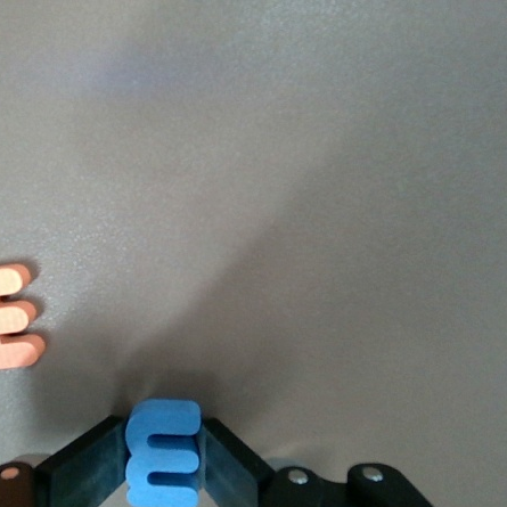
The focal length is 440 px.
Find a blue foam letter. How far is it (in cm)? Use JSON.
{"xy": [161, 475], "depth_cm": 14.6}
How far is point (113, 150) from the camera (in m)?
0.13
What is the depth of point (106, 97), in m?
0.13
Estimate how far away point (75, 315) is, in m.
0.14
